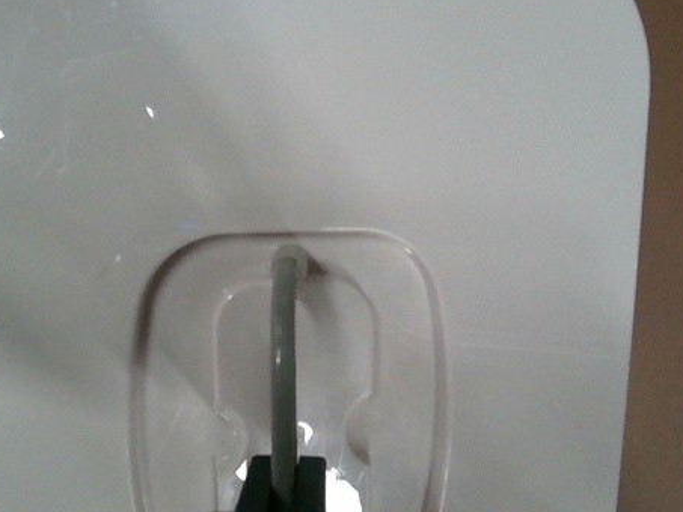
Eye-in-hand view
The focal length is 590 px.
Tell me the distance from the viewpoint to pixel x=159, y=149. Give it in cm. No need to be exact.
About 16 cm
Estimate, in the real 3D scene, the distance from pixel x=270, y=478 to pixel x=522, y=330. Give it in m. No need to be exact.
About 0.09 m
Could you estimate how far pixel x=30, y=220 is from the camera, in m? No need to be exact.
About 0.15 m
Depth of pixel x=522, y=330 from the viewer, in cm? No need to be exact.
About 19 cm
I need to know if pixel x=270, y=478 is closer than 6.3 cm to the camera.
No
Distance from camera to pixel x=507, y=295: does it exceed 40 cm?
No
